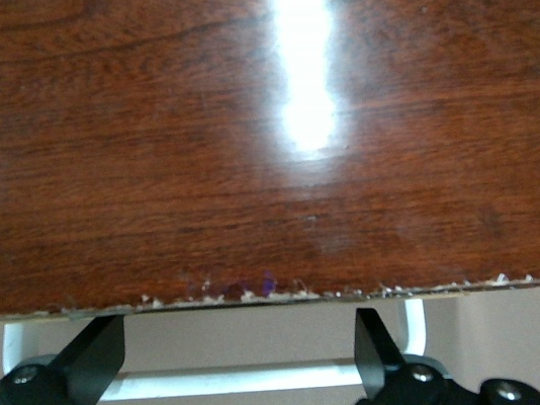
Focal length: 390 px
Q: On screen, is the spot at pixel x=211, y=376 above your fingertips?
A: no
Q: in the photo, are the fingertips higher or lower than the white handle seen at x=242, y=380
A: higher
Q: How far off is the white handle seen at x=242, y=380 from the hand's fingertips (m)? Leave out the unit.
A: 0.020
